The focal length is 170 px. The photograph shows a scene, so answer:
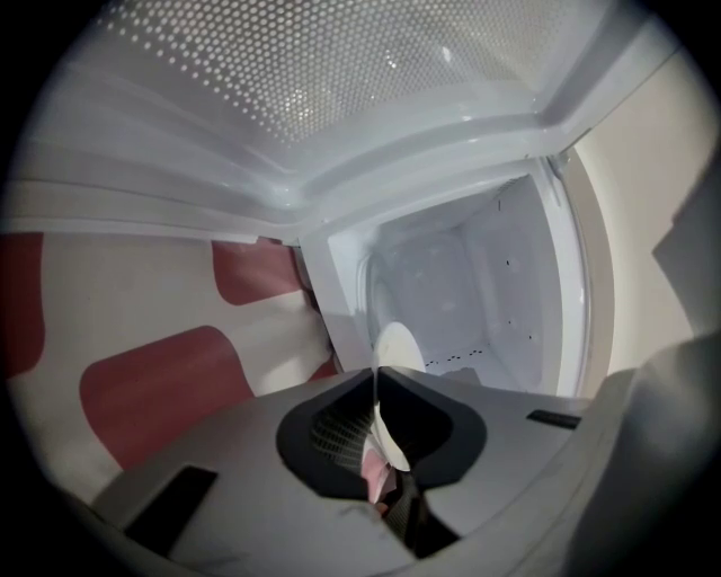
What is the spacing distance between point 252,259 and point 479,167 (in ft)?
0.559

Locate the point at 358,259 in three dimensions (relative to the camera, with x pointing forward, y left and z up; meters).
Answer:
(0.190, 0.008, 0.032)

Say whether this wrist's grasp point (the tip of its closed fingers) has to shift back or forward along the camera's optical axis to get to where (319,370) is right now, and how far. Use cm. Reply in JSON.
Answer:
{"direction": "forward", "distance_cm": 3.8}

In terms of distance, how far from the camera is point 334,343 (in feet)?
0.478

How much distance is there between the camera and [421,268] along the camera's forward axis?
0.358 meters

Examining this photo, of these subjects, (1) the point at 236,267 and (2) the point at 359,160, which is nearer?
(2) the point at 359,160

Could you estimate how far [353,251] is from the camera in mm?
178

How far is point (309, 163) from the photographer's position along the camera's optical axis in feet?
0.221

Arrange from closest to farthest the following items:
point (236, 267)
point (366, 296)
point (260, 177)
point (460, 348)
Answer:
point (260, 177)
point (236, 267)
point (366, 296)
point (460, 348)

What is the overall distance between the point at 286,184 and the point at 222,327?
8.7 centimetres

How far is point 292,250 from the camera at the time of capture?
0.155m

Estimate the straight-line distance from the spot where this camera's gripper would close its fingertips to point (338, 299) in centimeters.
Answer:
6.1

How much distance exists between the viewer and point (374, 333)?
170 mm

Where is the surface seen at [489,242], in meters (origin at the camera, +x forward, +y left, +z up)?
(0.224, -0.189, 0.070)

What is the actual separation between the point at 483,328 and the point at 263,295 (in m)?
0.405

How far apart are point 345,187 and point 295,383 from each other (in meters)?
0.142

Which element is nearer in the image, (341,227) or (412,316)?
(341,227)

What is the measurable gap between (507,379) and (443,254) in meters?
0.268

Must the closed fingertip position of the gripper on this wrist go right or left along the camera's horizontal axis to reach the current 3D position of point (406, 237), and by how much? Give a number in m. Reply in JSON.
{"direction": "right", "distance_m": 0.073}

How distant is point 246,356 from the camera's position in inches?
3.48

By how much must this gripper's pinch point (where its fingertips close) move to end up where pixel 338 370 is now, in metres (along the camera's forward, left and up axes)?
(0.064, 0.038, -0.036)

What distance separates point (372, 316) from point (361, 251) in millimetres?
79

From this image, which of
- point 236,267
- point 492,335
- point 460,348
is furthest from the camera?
point 460,348

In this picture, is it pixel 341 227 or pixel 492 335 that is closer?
pixel 341 227

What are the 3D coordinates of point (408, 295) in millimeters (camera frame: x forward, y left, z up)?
(375, -95, -17)

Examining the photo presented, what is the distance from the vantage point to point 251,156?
0.164ft

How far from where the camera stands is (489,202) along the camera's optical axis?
0.163 metres
